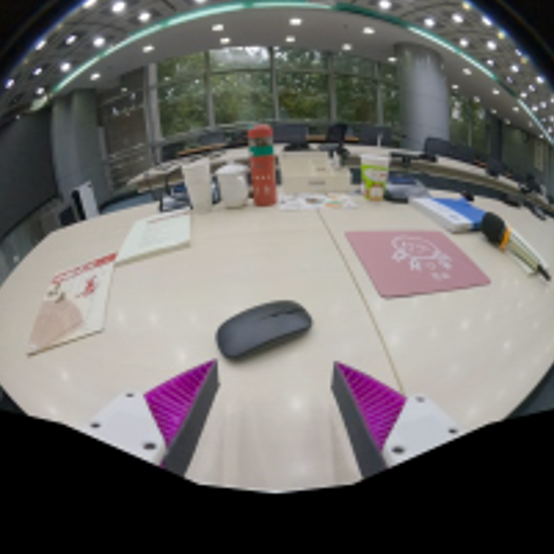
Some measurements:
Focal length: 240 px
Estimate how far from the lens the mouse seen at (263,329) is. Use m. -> ~0.255 m
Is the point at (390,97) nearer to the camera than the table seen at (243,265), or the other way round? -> The table seen at (243,265)
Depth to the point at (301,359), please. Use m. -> ~0.248 m
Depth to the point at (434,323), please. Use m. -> ~0.266 m
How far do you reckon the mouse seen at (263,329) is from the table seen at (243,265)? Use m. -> ~0.172 m
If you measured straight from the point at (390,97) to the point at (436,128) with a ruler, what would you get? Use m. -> ~2.321 m
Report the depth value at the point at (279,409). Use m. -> ~0.201 m
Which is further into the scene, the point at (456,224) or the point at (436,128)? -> The point at (436,128)
